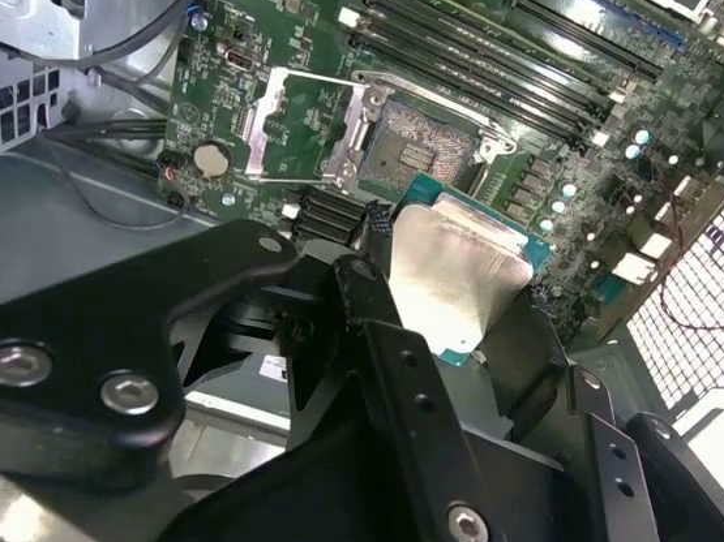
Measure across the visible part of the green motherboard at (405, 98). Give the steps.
True size: about 28.1 cm
Opposite edges: (200, 29), (670, 188)
Size in the image = sqrt((670 - 200)^2 + (188 - 29)^2) = 496 px
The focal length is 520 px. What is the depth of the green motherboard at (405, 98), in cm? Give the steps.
Depth = focal length * true size / size in the image = 520 * 28.1 / 496 = 29.5 cm
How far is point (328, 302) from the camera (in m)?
0.107
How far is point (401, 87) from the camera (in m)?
0.286
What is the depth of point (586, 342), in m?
0.357
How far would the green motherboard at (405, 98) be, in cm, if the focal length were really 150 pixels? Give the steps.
Depth = focal length * true size / size in the image = 150 * 28.1 / 496 = 8.5 cm
